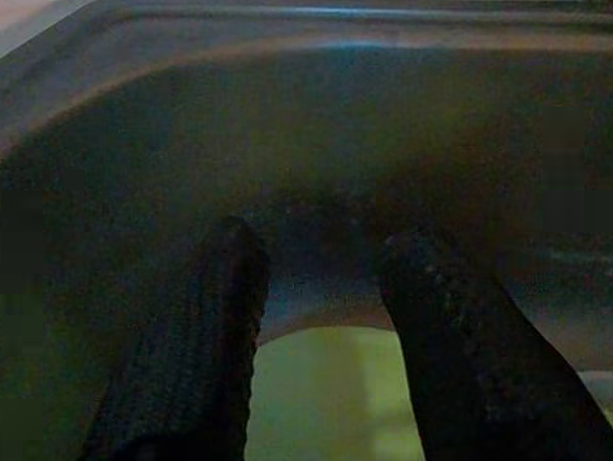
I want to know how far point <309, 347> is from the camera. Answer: 9.5 in.
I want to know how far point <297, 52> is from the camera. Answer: 8.7 in.
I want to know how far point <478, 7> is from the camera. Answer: 9.3 in.
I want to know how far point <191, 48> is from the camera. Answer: 8.5 in.
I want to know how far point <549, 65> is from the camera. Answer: 8.6 in.
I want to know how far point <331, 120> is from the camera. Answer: 9.2 in.
